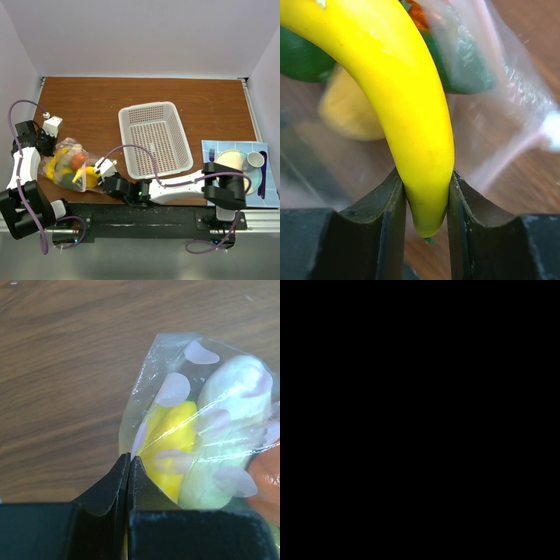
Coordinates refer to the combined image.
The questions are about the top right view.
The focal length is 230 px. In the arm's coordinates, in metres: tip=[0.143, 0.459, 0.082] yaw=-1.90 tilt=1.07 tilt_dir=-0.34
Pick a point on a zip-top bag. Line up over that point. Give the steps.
Zip-top bag: pixel (512, 93)
Going straight down, the gripper lands at: (427, 171)
Gap right in the picture ≈ 0.088 m
Gap up in the picture ≈ 0.084 m
Picture right, in the arm's axes = (cos(yaw), sin(yaw)) = (cos(-1.90), sin(-1.90)) = (-0.323, -0.946)
Picture up, in the arm's axes = (-sin(yaw), cos(yaw)) = (0.946, -0.323)
Move = gap right × picture right + gap up × picture up = 0.088 × (-0.323, -0.946) + 0.084 × (0.946, -0.323) = (0.051, -0.110) m
Target = tip + move = (0.143, 0.459) + (0.051, -0.110) = (0.194, 0.349) m
Distance to move = √(0.051² + (-0.110)²) = 0.121 m
Lined up to begin with (within 0.02 m)? 0.121 ≥ 0.02, so no
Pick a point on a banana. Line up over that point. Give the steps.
Banana: pixel (407, 116)
Going straight down, the gripper lands at: (427, 171)
Gap right in the picture ≈ -0.008 m
Gap up in the picture ≈ 0.016 m
Picture right, in the arm's axes = (cos(yaw), sin(yaw)) = (cos(-1.90), sin(-1.90)) = (-0.323, -0.946)
Picture up, in the arm's axes = (-sin(yaw), cos(yaw)) = (0.946, -0.323)
Move = gap right × picture right + gap up × picture up = -0.008 × (-0.323, -0.946) + 0.016 × (0.946, -0.323) = (0.018, 0.002) m
Target = tip + move = (0.143, 0.459) + (0.018, 0.002) = (0.161, 0.461) m
Distance to move = √(0.018² + 0.002²) = 0.018 m
Lined up to begin with (within 0.02 m)? 0.018 < 0.02, so yes
